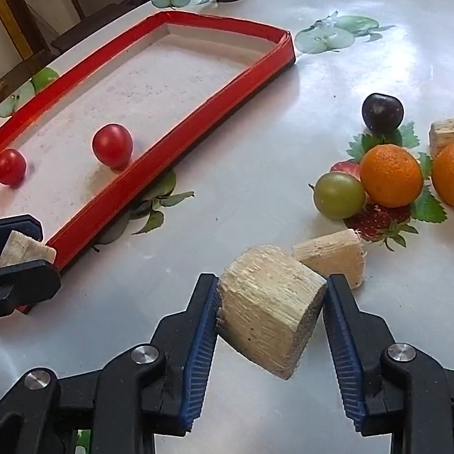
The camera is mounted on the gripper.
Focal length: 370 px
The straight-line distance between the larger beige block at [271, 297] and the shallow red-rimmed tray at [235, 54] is 28.6 cm.
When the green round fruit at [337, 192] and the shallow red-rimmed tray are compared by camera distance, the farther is the shallow red-rimmed tray.
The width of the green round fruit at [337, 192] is 2.8 cm.
